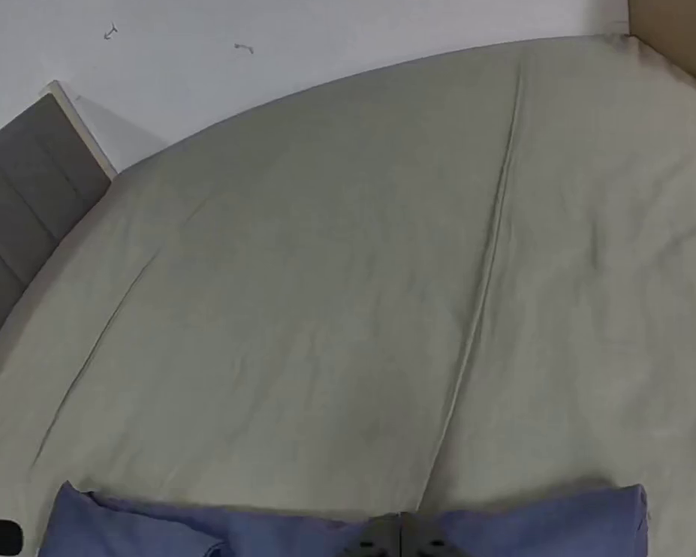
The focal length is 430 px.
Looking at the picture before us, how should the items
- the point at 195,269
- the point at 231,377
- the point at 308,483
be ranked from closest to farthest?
the point at 308,483
the point at 231,377
the point at 195,269

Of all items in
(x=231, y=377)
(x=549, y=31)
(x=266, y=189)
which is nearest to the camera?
(x=231, y=377)

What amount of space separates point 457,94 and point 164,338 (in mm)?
590

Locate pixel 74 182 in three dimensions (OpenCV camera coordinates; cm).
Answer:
(-80.7, -30.6, 109.7)

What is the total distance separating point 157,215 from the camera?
30.00 inches

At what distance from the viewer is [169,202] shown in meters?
0.788

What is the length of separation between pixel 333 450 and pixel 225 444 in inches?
3.86

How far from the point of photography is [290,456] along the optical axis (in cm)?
28.9

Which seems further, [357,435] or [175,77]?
[175,77]

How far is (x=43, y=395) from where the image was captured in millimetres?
491

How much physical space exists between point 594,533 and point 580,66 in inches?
30.80

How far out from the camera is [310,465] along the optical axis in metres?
0.278

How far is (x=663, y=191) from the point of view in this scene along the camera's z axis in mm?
353

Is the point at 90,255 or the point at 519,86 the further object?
the point at 90,255

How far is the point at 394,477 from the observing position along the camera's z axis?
0.818ft

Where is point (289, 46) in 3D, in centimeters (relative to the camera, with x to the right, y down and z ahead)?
(-15.7, -58.5, 98.4)

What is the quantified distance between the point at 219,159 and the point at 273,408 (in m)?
0.665

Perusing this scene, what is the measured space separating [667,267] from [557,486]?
212mm

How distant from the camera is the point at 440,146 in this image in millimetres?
550

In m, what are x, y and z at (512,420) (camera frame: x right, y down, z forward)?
(0.105, 0.089, 0.248)

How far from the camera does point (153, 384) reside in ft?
1.337

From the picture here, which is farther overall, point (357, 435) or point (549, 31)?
point (549, 31)

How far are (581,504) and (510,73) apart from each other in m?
0.749
